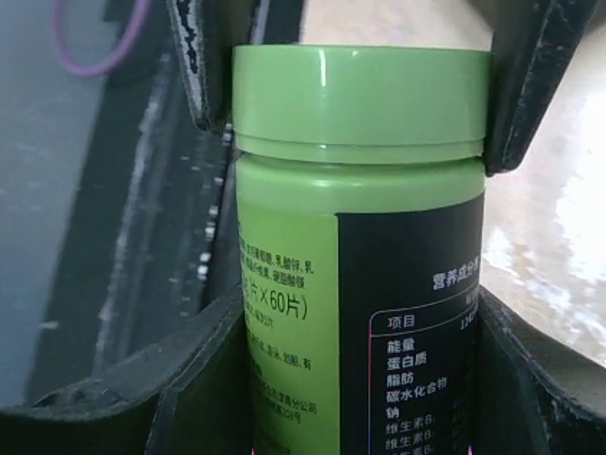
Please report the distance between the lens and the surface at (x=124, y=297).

0.380 metres

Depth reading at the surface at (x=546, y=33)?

0.085 metres

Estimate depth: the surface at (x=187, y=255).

0.375 metres

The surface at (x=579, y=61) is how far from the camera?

0.324 metres

